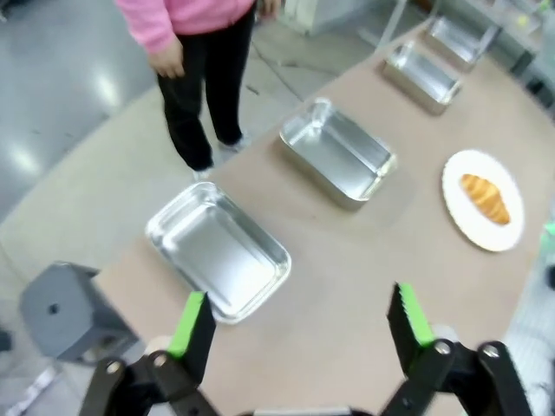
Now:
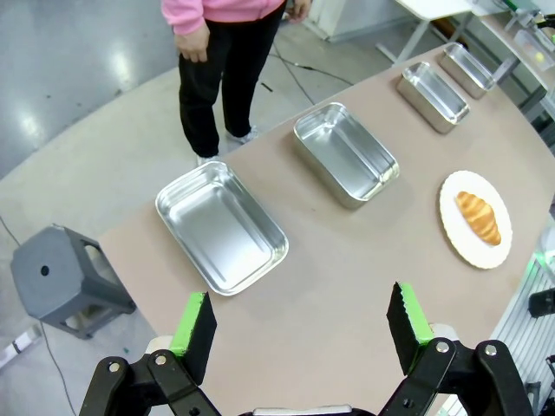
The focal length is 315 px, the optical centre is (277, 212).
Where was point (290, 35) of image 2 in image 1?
[268, 35]
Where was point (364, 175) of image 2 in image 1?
[361, 172]
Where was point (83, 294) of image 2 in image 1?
[96, 327]
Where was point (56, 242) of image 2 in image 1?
[62, 278]
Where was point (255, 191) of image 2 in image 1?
[249, 206]
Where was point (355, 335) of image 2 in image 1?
[372, 341]
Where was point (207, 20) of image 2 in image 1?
[178, 33]
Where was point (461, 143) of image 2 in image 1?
[457, 122]
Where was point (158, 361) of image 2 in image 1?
on the gripper
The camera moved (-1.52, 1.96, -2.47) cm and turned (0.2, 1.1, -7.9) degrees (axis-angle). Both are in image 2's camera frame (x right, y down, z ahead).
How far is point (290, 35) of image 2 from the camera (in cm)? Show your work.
In image 1: (268, 35)
Lens distortion: too large to triangulate
Depth ≈ 200.5 cm
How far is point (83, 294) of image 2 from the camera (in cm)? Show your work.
In image 1: (96, 327)
Lens distortion: too large to triangulate
Depth ≈ 81.7 cm
